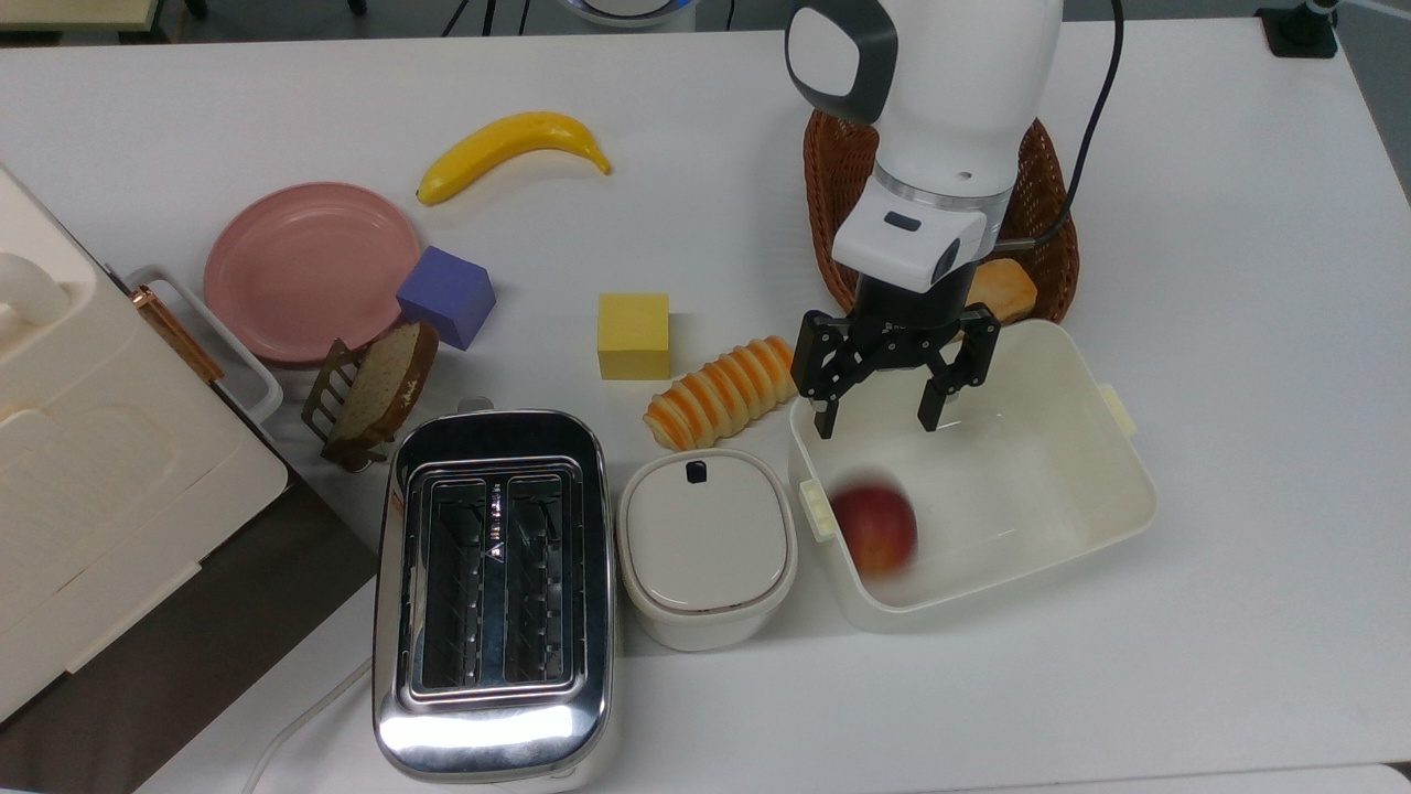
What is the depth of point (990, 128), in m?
0.56
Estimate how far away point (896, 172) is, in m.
0.60
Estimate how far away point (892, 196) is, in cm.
60.1
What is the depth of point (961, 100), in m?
0.55
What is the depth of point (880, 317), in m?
0.66
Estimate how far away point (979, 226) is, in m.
0.60
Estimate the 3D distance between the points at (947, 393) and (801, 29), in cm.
28.4
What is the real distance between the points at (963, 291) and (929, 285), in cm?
8.0
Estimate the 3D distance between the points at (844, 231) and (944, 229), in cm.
5.8
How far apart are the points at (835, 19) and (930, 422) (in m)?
0.31
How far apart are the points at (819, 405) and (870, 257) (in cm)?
16.8
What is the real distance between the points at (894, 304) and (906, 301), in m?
0.009
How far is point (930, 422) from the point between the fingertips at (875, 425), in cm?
4.2
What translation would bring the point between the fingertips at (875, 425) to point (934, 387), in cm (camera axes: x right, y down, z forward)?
4.2, -2.9, -1.4
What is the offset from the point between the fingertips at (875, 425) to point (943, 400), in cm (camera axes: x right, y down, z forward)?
4.8, -1.9, -1.7
